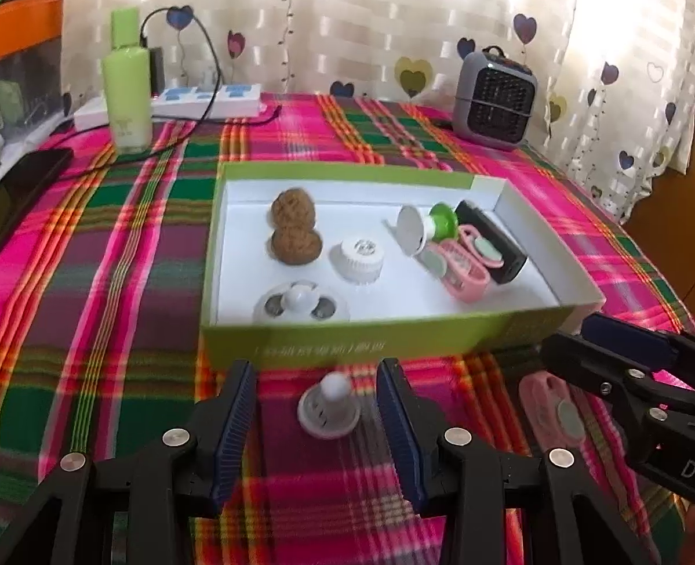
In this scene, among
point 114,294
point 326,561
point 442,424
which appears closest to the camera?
point 442,424

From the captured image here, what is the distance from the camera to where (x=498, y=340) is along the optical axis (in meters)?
0.184

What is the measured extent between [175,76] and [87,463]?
596 millimetres

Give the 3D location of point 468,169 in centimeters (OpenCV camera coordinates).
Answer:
(13.9, -12.7, 37.6)

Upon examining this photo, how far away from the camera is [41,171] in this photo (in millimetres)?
230

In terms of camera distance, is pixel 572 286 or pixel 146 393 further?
pixel 572 286

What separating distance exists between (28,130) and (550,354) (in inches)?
24.90

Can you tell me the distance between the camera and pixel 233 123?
0.353 m

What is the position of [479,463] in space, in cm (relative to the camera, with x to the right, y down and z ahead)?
(3.0, 4.0, 6.8)

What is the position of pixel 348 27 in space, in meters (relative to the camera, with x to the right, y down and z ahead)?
(0.010, -0.396, 0.455)

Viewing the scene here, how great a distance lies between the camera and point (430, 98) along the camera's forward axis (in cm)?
56.4

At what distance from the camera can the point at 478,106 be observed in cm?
41.0

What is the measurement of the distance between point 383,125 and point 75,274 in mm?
394

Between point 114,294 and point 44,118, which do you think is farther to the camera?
point 44,118

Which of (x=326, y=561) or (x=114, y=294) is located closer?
(x=326, y=561)

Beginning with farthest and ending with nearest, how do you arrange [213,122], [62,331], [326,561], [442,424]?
[213,122] > [62,331] > [326,561] > [442,424]

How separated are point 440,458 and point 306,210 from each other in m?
0.174

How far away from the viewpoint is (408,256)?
239 mm

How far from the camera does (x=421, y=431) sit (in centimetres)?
8.2

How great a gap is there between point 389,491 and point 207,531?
0.075 metres

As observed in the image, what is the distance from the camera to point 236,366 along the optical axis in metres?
0.108

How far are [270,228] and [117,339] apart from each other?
0.405 feet

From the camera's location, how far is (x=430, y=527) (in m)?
0.120
